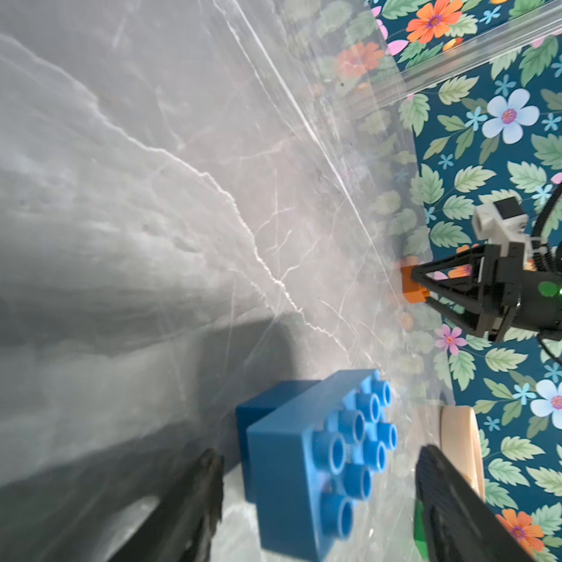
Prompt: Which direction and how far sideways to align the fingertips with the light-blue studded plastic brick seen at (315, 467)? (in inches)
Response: Left by 0.1 inches

